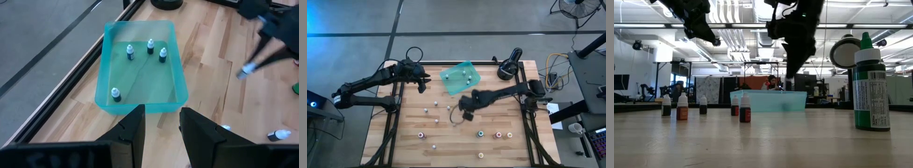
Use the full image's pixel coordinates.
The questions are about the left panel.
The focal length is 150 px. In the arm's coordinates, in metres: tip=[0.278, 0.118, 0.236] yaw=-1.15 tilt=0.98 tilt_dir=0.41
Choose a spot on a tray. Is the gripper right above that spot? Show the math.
Tray: pixel (107, 101)
Where the gripper would land: (154, 164)
Offset right in the picture ≈ -0.112 m
Offset up in the picture ≈ 0.134 m
Picture right, in the arm's axes = (cos(yaw), sin(yaw)) = (cos(-1.15), sin(-1.15)) = (0.408, -0.913)
Picture up, in the arm's axes = (-sin(yaw), cos(yaw)) = (0.913, 0.408)
Move = offset right × picture right + offset up × picture up = -0.112 × (0.408, -0.913) + 0.134 × (0.913, 0.408) = (0.077, 0.157) m
New position = tip + move = (0.278, 0.118) + (0.077, 0.157) = (0.355, 0.275) m
Distance to move = √(0.077² + 0.157²) = 0.175 m
Lined up (within 0.02 m)? 0.175 ≥ 0.02, so no
